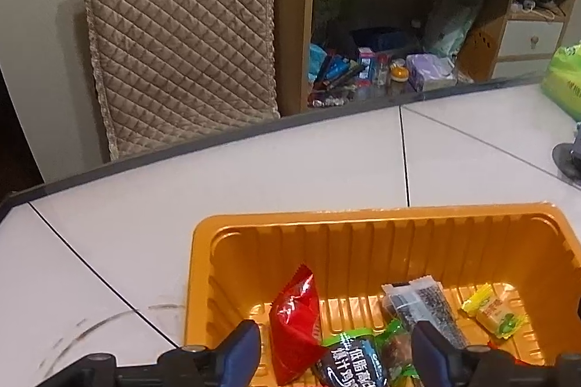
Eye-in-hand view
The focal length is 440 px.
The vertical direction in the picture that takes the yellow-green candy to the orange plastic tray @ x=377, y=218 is up.
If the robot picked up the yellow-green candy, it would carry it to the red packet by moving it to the left in the frame.
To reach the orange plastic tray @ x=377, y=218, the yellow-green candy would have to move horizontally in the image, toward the left.
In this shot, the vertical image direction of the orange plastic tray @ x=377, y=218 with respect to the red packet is up.
